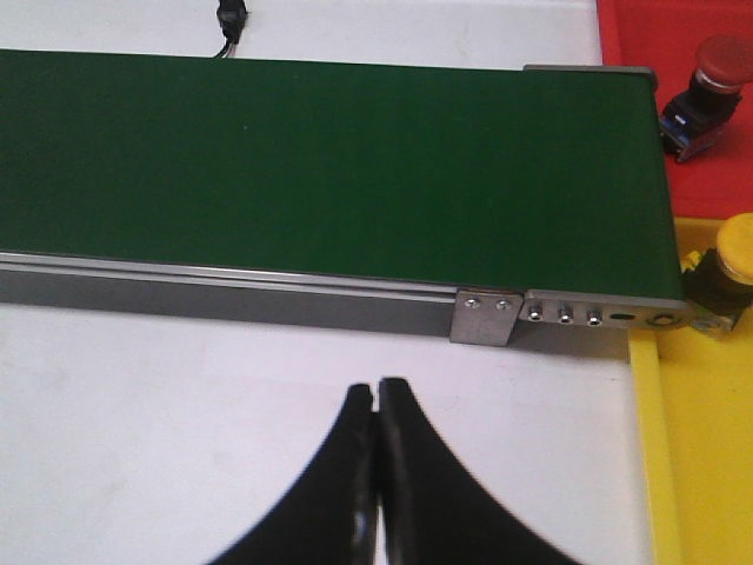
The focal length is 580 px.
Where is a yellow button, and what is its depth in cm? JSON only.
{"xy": [735, 232], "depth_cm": 28.9}
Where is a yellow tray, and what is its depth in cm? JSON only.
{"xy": [694, 379], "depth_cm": 33.0}
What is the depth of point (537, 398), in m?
0.330
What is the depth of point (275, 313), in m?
0.347
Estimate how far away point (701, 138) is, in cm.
37.9
